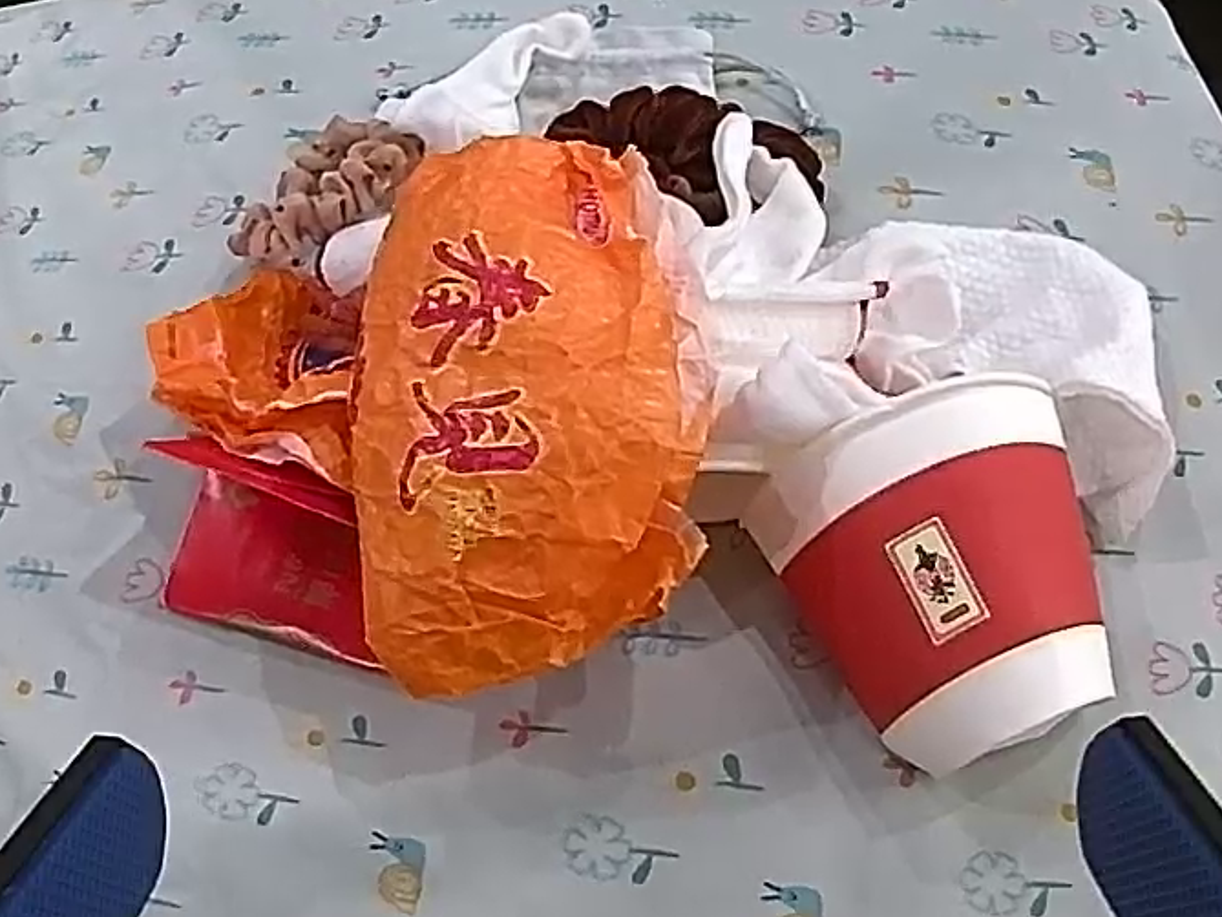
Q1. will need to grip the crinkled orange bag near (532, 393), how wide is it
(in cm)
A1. 8.4 cm.

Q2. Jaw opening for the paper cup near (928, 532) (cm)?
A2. 7.1 cm.

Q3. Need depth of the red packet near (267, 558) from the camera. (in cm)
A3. 30.2 cm.

